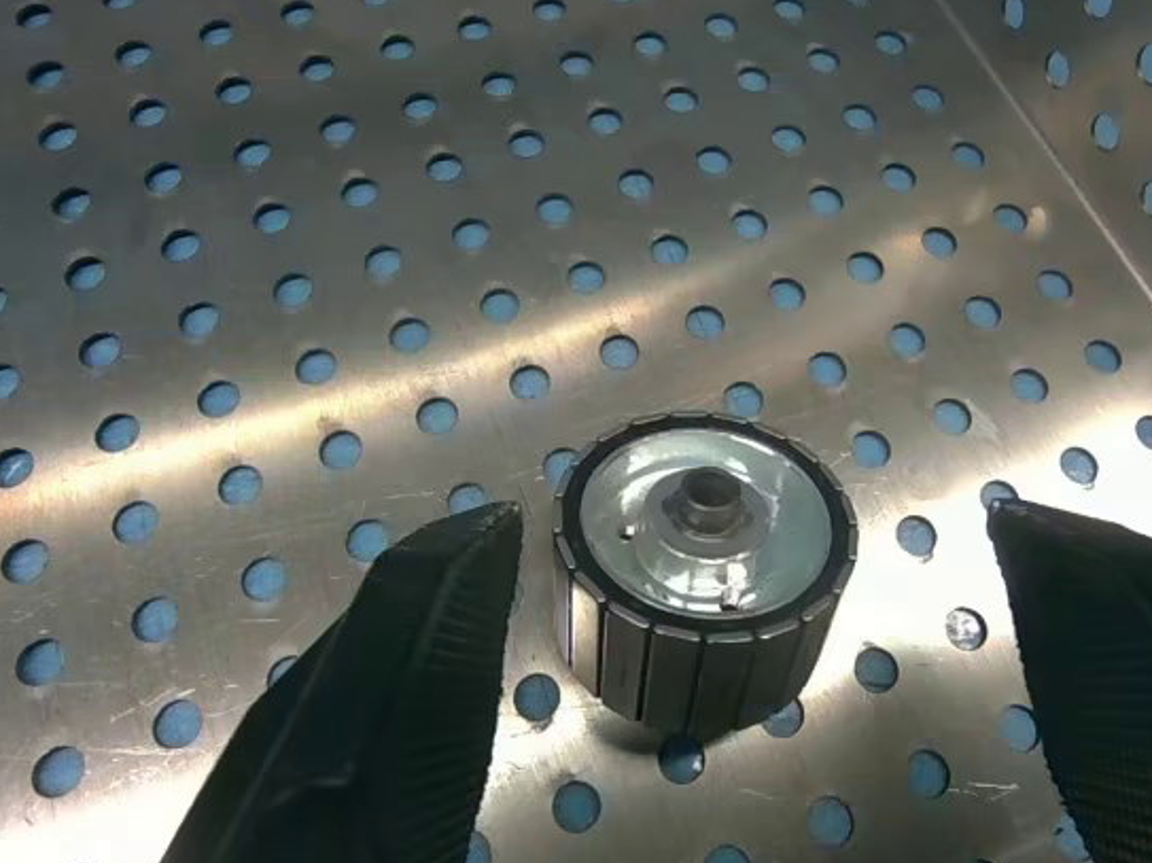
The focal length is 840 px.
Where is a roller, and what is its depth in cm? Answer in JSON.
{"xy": [707, 571], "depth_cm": 11.1}
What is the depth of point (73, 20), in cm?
19.9
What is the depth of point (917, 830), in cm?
13.3
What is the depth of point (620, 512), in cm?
11.5
